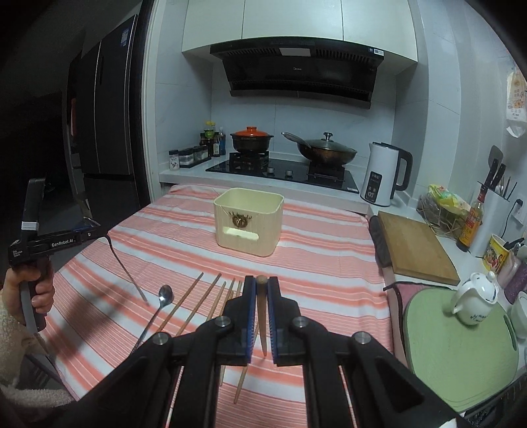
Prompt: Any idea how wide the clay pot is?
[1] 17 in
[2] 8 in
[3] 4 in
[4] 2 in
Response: [2] 8 in

